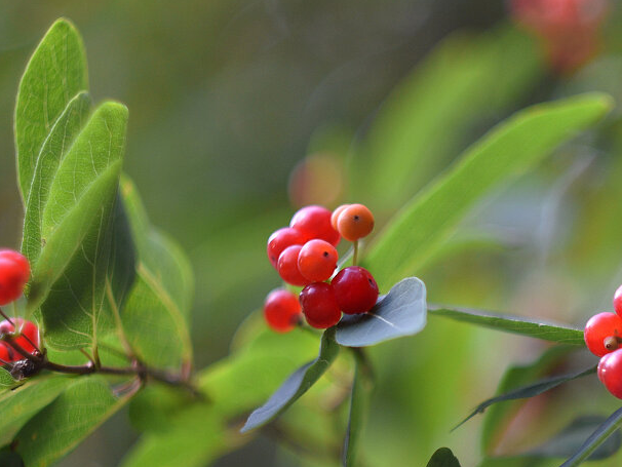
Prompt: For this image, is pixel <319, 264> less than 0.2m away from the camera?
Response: Yep

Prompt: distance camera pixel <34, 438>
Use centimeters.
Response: 15.5cm from the camera.

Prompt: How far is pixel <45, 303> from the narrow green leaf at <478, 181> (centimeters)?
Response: Approximately 7.0cm.

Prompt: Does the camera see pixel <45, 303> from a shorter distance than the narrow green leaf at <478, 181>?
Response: Yep

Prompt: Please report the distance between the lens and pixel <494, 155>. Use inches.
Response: 6.9in, roughly.

